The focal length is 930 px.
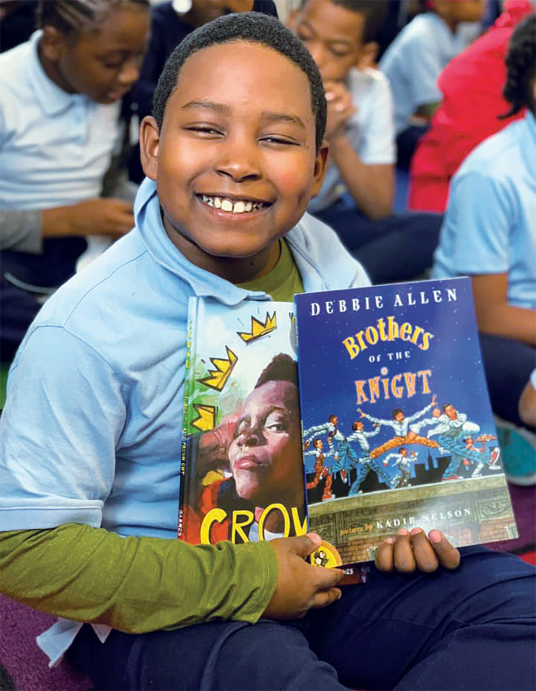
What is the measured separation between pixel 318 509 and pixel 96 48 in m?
0.91

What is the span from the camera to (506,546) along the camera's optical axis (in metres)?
1.27

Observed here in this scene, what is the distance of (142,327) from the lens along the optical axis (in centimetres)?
79

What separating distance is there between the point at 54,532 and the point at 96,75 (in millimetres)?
932

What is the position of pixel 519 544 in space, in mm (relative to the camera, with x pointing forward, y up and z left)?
(1309, -281, -355)

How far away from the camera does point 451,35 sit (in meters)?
3.09

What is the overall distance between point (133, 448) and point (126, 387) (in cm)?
7

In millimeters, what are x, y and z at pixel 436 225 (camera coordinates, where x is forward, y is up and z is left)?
(1916, 247, -347)

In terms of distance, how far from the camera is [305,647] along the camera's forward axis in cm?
81

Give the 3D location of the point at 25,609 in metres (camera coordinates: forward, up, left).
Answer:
(1.10, -0.31, 0.29)

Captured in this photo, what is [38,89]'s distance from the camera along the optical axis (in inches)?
58.4

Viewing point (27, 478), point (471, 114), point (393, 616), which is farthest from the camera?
point (471, 114)

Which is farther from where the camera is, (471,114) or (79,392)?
(471,114)

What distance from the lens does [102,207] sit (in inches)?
59.0

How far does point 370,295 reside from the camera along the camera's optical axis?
865 mm

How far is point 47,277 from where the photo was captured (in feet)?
5.00

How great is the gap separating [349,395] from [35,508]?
12.0 inches

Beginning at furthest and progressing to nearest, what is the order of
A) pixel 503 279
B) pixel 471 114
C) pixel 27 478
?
1. pixel 471 114
2. pixel 503 279
3. pixel 27 478

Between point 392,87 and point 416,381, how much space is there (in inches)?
89.4

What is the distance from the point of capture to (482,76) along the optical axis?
74.7 inches

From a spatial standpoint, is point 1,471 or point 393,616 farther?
point 393,616

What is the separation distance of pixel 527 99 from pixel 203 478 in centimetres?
98

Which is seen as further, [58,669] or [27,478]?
[58,669]
